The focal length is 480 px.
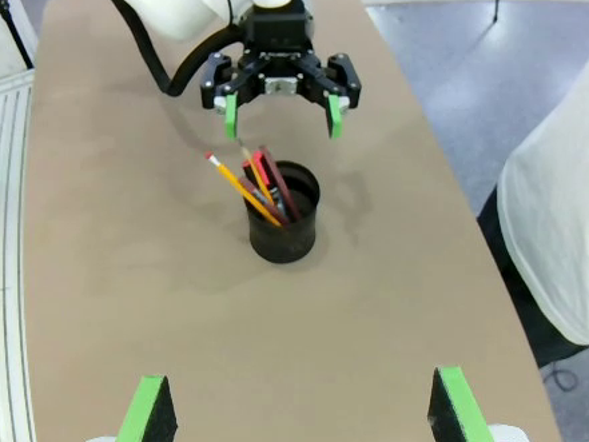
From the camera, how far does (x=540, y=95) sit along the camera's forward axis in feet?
6.689

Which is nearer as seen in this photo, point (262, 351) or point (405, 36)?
point (262, 351)

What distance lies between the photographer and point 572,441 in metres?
1.287

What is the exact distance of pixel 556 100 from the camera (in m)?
2.027

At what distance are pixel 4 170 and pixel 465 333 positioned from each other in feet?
2.762

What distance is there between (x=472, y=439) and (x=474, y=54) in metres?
2.379

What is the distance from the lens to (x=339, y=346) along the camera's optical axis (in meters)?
0.536

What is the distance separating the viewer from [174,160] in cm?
65.8

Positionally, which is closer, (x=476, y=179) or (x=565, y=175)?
(x=565, y=175)

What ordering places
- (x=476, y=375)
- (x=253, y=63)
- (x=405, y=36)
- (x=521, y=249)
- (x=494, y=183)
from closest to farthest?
(x=253, y=63) < (x=476, y=375) < (x=521, y=249) < (x=494, y=183) < (x=405, y=36)

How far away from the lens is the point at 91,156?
664mm

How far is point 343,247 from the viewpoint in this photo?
59.6cm

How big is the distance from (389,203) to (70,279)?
1.393 ft

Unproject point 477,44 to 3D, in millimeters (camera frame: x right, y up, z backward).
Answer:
(903, 882, -2188)

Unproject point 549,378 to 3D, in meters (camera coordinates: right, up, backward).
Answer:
(0.849, -0.514, -1.398)

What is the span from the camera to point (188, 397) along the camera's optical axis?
1.658ft

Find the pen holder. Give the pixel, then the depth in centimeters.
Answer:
(283,212), 55.1 centimeters

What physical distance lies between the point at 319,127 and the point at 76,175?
0.356 meters
